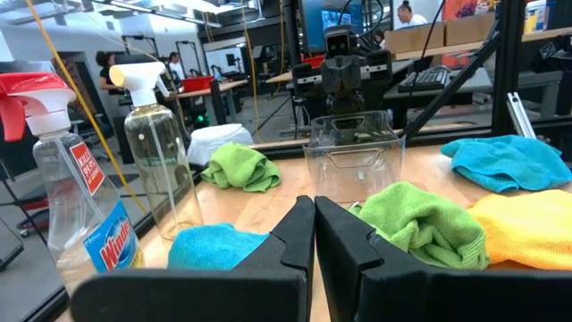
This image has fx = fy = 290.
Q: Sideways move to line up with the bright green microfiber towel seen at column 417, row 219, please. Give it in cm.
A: right by 12.0 centimetres
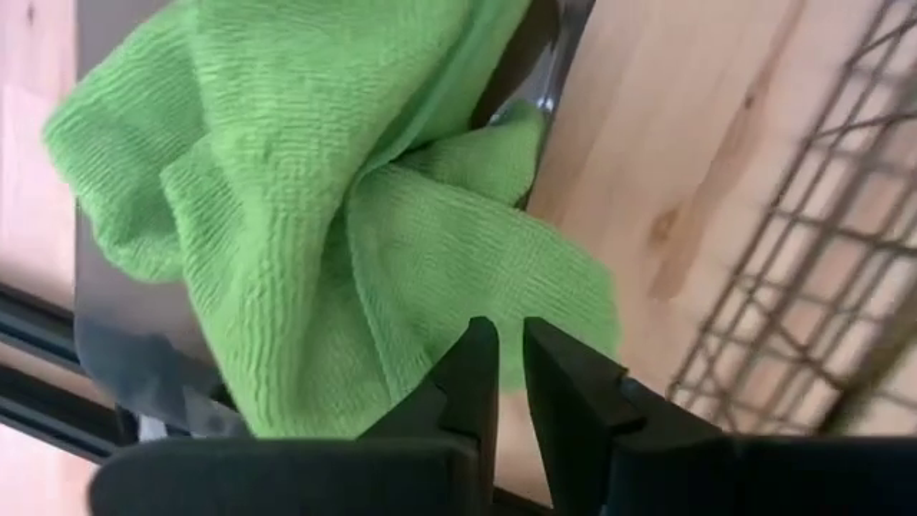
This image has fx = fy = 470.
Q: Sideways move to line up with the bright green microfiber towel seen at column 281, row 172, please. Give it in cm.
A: left by 5.4 centimetres
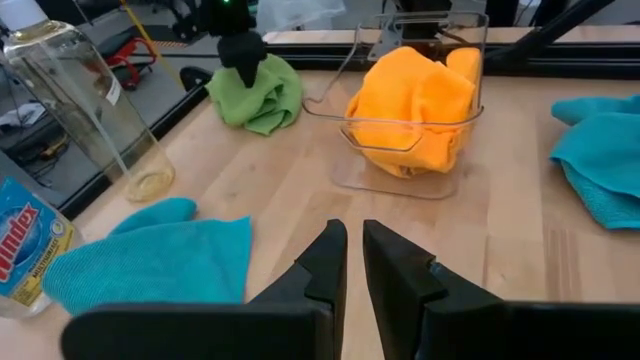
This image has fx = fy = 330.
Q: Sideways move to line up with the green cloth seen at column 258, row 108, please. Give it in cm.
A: left by 11.0 centimetres
